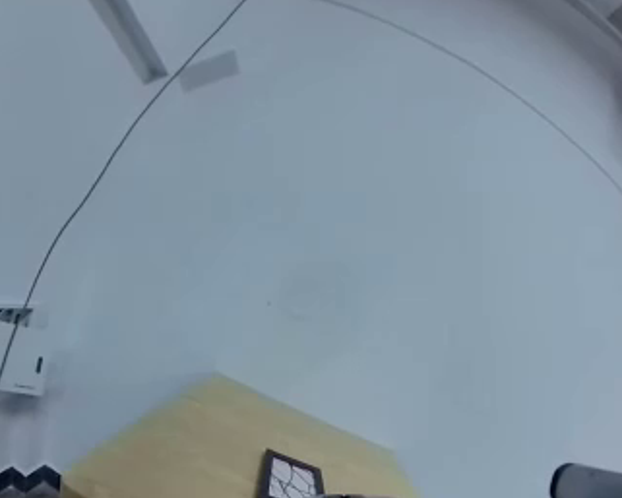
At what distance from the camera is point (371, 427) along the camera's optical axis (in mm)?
735

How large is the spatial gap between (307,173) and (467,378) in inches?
31.66

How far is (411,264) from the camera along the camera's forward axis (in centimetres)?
84.7

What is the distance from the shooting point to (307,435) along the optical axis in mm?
593

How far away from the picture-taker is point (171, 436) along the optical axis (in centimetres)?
36.6

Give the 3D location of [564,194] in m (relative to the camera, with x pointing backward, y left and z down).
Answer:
(-0.931, -0.945, -0.277)

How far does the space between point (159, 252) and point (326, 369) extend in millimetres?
597

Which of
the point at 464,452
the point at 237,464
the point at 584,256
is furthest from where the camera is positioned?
the point at 584,256

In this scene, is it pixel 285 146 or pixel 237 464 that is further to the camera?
pixel 285 146

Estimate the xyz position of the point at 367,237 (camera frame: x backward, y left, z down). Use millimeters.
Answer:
(-862, -162, -37)

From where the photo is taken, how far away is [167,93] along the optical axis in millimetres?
957

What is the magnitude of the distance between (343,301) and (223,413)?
1.465 feet

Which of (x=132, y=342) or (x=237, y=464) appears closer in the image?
(x=237, y=464)

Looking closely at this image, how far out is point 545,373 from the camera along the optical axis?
0.778 m

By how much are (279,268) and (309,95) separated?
570 millimetres

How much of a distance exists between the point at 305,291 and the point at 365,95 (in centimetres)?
67.3

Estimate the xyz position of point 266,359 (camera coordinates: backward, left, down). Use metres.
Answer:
(-0.778, 0.131, 0.304)

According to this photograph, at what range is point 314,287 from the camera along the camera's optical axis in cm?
82.6

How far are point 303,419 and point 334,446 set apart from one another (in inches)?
5.04

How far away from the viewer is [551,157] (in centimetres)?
96.2

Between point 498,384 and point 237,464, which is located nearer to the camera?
point 237,464

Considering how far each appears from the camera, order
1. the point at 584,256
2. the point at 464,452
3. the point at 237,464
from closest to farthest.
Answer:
the point at 237,464
the point at 464,452
the point at 584,256

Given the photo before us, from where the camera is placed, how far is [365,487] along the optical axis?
44.0 centimetres
